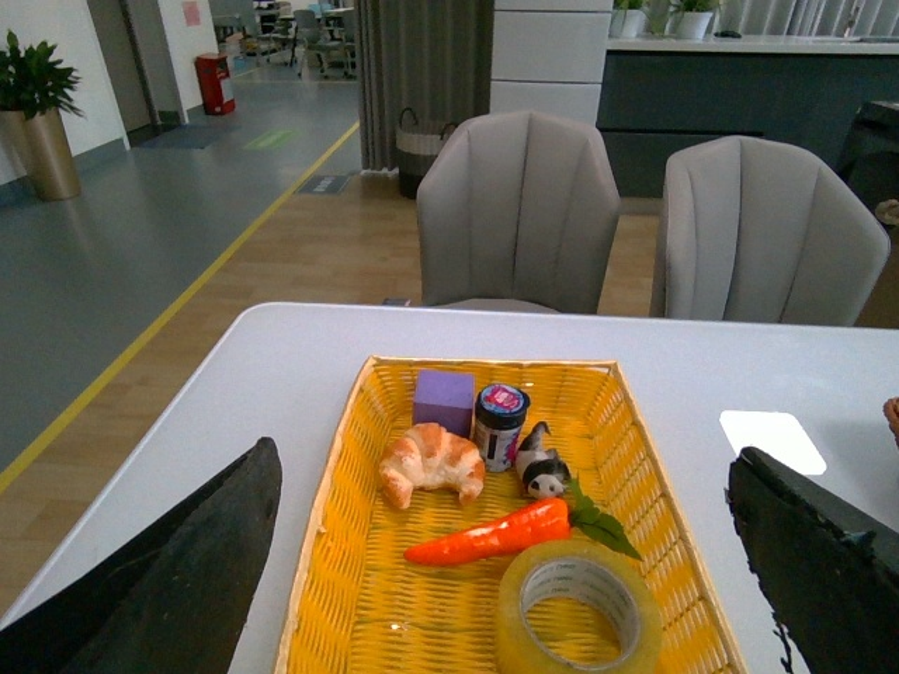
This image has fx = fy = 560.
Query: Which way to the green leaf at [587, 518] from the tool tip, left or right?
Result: right
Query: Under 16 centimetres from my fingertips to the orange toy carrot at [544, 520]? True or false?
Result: false
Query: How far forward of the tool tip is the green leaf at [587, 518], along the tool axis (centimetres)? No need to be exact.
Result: 25 centimetres
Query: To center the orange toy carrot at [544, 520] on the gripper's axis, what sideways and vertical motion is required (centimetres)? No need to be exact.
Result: 7 centimetres to the right, then 28 centimetres down
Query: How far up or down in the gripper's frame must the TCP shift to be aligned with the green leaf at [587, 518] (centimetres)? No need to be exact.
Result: 29 centimetres down
